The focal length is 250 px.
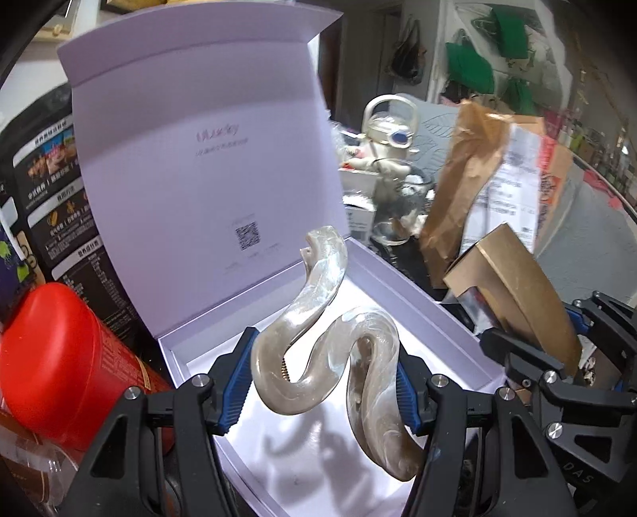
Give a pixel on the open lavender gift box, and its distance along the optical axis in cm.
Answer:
(418, 318), 23.1 cm

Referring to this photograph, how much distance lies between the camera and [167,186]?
144mm

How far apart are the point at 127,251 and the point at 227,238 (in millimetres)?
81

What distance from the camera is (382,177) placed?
33.0cm

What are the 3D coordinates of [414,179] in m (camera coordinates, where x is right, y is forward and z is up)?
(0.159, 0.360, 0.148)

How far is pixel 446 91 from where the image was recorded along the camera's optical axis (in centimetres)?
123.5

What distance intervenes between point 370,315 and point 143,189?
0.17 meters

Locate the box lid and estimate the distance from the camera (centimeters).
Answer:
[199,159], 15.3 centimeters

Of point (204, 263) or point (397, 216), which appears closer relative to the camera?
point (204, 263)

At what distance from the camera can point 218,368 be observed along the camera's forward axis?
0.263 ft

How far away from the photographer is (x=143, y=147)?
0.405 feet

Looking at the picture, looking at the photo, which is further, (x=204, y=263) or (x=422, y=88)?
(x=422, y=88)

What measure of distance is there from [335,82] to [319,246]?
3.83 m

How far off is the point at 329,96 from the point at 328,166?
369.4cm

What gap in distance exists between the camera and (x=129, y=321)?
16.9cm

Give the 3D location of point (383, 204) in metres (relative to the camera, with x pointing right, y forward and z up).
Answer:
(0.101, 0.352, 0.098)

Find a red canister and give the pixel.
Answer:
(68, 358)

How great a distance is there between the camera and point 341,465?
0.502ft

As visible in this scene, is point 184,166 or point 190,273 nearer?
point 184,166

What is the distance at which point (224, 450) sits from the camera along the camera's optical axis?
133 millimetres

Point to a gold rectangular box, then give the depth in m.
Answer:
(518, 290), 0.087 m
